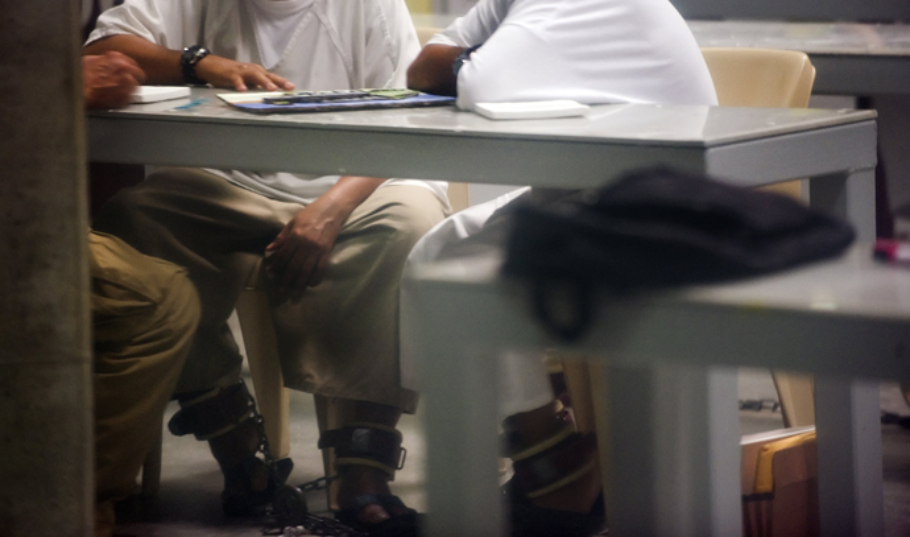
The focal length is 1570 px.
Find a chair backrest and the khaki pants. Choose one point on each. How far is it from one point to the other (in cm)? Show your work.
Chair backrest: at (760, 77), depth ≈ 299.4 cm
Khaki pants: at (306, 326), depth ≈ 284.8 cm
Gap in the image plane ≈ 97.2 cm
Depth gap = 299.4 − 284.8 = 14.6 cm
Distance = √(gap in the image plane² + depth gap²) = √(97.2² + 14.6²) = 98.3 cm
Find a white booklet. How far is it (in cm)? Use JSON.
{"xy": [532, 110], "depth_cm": 242.0}
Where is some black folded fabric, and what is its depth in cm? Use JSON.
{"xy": [661, 239], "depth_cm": 164.4}
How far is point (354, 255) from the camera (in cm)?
285.8
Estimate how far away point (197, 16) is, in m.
3.225
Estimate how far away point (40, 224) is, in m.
2.185
